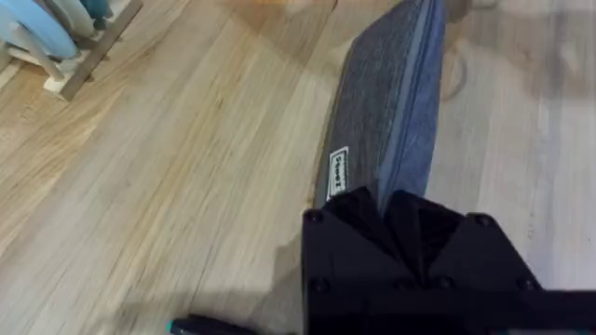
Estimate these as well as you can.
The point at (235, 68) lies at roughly 31.7 cm from the camera.
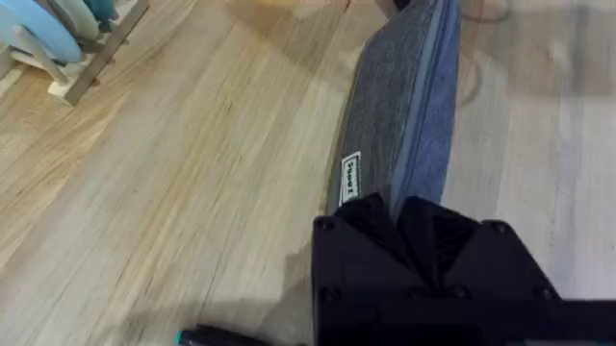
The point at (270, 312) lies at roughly 24.0 cm from the camera.
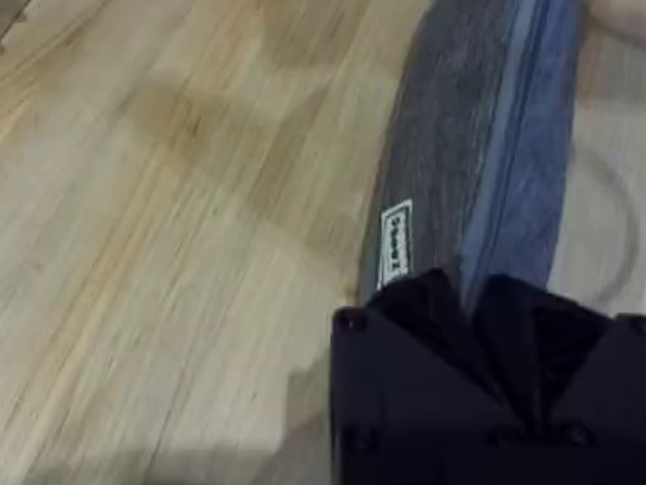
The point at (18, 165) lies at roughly 28.3 cm from the camera.
